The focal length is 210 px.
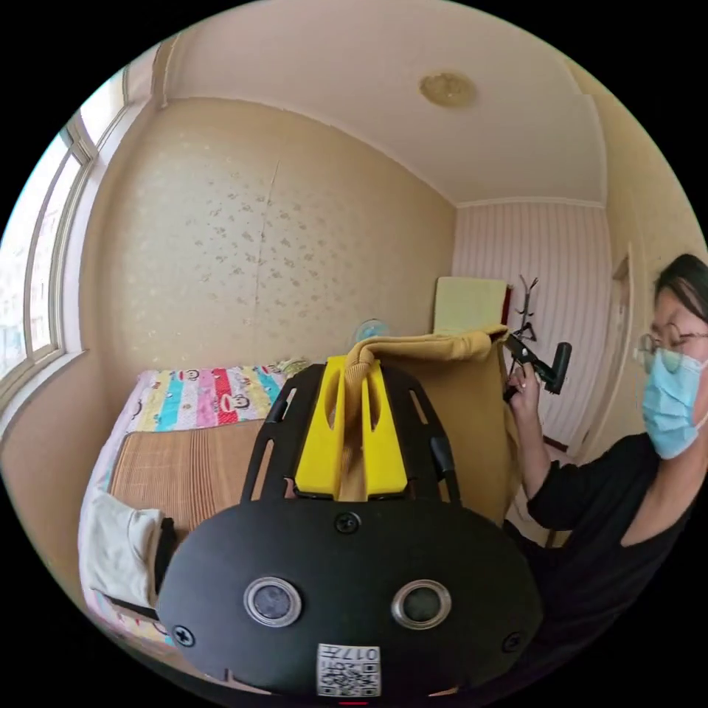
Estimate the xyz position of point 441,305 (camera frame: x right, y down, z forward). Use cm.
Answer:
(119.3, -78.8, 274.9)

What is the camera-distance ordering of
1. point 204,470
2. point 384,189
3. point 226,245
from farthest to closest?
point 384,189, point 226,245, point 204,470

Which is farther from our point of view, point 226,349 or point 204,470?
point 226,349

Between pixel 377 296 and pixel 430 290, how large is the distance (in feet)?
3.23

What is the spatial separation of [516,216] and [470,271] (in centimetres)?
113.9

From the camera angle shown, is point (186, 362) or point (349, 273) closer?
point (186, 362)

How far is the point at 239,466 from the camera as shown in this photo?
0.67 meters

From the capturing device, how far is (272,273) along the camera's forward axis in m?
1.56

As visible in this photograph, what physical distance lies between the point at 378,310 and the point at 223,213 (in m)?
1.81

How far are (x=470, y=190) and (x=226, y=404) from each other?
12.567 feet

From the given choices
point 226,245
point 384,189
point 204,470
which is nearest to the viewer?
point 204,470

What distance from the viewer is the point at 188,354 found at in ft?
4.38

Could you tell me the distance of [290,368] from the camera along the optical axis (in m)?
1.63

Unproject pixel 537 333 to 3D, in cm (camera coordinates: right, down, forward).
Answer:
(226.6, -34.9, 202.3)

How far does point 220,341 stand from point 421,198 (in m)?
2.92

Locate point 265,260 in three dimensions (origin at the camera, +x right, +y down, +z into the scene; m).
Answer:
(-0.743, -0.820, 1.489)

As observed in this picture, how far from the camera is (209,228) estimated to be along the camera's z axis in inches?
44.97

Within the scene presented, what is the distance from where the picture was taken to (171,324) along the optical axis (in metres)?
1.20

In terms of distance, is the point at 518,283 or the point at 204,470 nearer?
the point at 204,470

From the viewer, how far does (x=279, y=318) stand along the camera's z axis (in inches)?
67.30

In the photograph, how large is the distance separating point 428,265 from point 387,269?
0.79 m

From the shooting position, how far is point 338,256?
184.7 centimetres

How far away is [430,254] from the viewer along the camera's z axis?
101.18 inches
